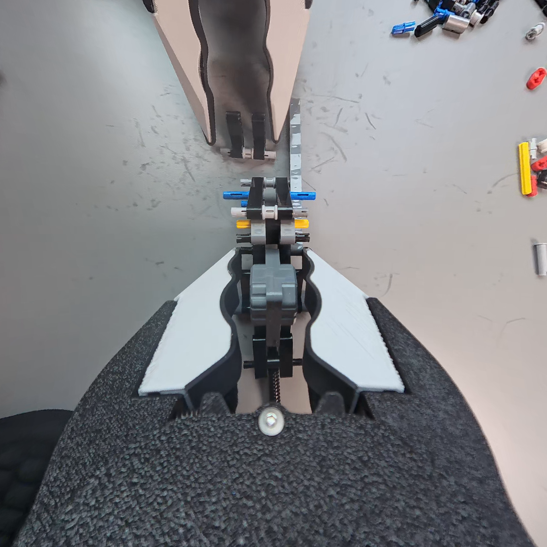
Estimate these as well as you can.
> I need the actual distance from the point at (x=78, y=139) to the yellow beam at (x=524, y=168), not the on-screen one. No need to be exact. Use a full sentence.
The distance separating the point at (x=78, y=139) and the yellow beam at (x=524, y=168) is roughly 0.33 metres.
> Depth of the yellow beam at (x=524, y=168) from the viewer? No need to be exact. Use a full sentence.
The z-distance from the camera to the yellow beam at (x=524, y=168) is 0.17 metres.
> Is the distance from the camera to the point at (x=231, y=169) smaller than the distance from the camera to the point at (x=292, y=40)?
no
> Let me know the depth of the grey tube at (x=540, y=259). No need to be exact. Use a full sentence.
By my estimate, the grey tube at (x=540, y=259) is 0.17 metres from the camera.
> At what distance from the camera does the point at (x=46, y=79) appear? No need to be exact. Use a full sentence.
Relative to the camera, the point at (x=46, y=79) sits at a depth of 0.17 metres.
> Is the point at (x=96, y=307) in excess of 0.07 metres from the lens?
yes
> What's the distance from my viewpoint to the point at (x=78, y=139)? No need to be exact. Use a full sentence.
The point at (x=78, y=139) has a depth from the camera of 0.17 metres.
